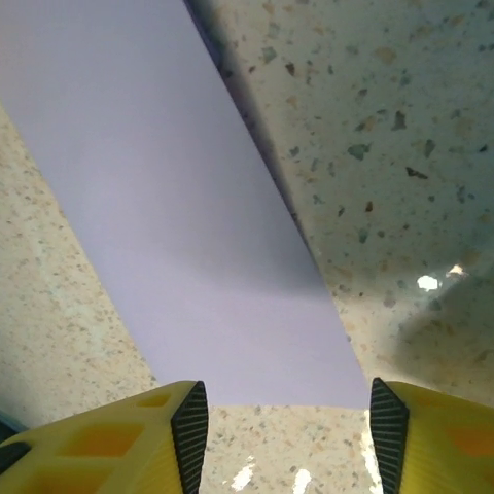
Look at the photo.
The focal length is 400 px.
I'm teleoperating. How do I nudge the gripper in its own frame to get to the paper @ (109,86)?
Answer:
left by 4.9 centimetres, up by 6.4 centimetres and forward by 5.0 centimetres
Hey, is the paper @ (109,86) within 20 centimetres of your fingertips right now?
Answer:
yes
